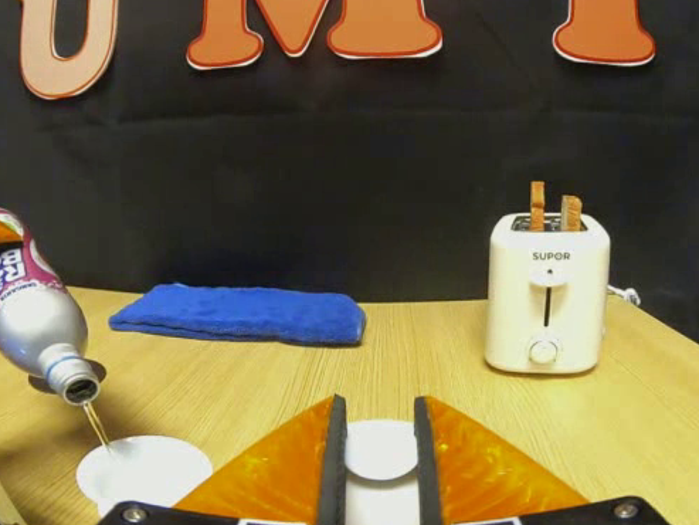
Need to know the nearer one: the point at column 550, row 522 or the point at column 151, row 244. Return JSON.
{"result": "point at column 550, row 522"}

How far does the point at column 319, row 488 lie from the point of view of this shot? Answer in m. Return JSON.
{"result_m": 0.102}

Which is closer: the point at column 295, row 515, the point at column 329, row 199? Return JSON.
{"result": "point at column 295, row 515"}

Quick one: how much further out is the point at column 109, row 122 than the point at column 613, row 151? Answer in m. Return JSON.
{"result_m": 0.143}

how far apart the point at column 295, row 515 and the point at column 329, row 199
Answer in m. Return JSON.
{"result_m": 0.607}

